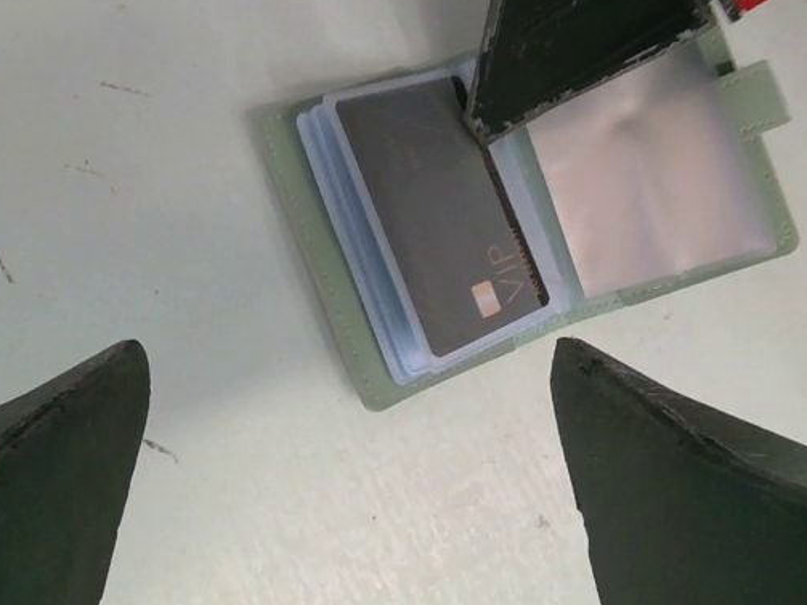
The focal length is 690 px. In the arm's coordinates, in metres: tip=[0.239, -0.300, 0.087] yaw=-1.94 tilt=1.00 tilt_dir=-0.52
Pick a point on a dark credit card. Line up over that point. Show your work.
Dark credit card: at (459, 249)
Spot straight below the gripper: (298, 354)
Gap right in the picture ≈ 0.051 m
Gap up in the picture ≈ 0.035 m
Picture right, in the arm's axes = (cos(yaw), sin(yaw)) = (cos(-1.94), sin(-1.94)) = (-0.361, -0.933)
Picture up, in the arm's axes = (-sin(yaw), cos(yaw)) = (0.933, -0.361)
Move = gap right × picture right + gap up × picture up = 0.051 × (-0.361, -0.933) + 0.035 × (0.933, -0.361) = (0.014, -0.060) m
Target = tip + move = (0.239, -0.300) + (0.014, -0.060) = (0.253, -0.360) m
Length of the move = √(0.014² + (-0.060)²) = 0.062 m
Lined up before moving (within 0.02 m)? 0.062 ≥ 0.02, so no
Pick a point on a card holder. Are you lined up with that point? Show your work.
Card holder: at (393, 365)
Spot straight below the gripper: (298, 354)
Gap right in the picture ≈ 0.030 m
Gap up in the picture ≈ -0.003 m
Picture right, in the arm's axes = (cos(yaw), sin(yaw)) = (cos(-1.94), sin(-1.94)) = (-0.361, -0.933)
Picture up, in the arm's axes = (-sin(yaw), cos(yaw)) = (0.933, -0.361)
Move = gap right × picture right + gap up × picture up = 0.030 × (-0.361, -0.933) + (-0.003) × (0.933, -0.361) = (-0.014, -0.027) m
Target = tip + move = (0.239, -0.300) + (-0.014, -0.027) = (0.225, -0.327) m
Length of the move = √((-0.014)² + (-0.027)²) = 0.030 m
Lined up (within 0.02 m)? 0.030 ≥ 0.02, so no
